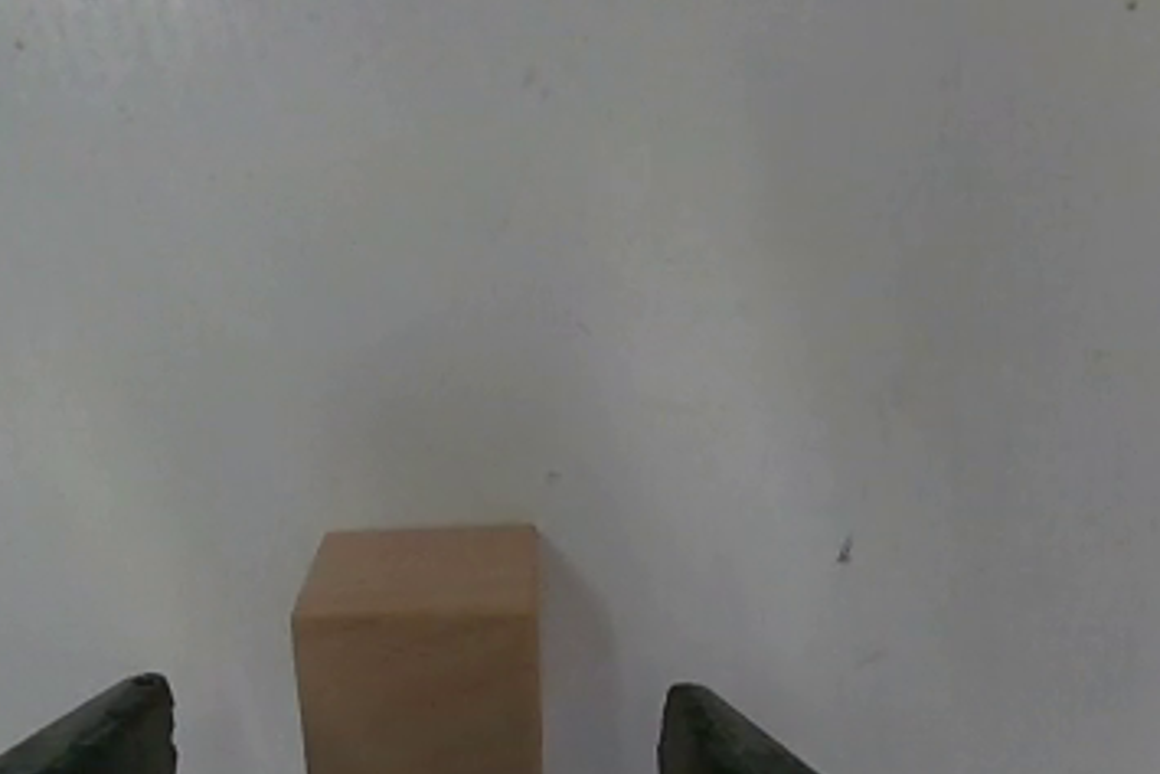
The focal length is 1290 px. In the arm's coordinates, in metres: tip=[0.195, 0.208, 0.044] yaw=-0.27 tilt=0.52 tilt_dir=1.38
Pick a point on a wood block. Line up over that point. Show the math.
Wood block: pixel (413, 622)
Spot straight below the gripper: (416, 684)
Offset right in the picture ≈ 0.000 m
Offset up in the picture ≈ 0.008 m
Picture right, in the arm's axes = (cos(yaw), sin(yaw)) = (cos(-0.27), sin(-0.27)) = (0.964, -0.267)
Picture up, in the arm's axes = (-sin(yaw), cos(yaw)) = (0.267, 0.964)
Move = offset right × picture right + offset up × picture up = 0.000 × (0.964, -0.267) + 0.008 × (0.267, 0.964) = (0.002, 0.008) m
Target = tip + move = (0.195, 0.208) + (0.002, 0.008) = (0.197, 0.216) m
Distance to move = √(0.002² + 0.008²) = 0.008 m
Lined up already (within 0.02 m)? 0.008 < 0.02, so yes
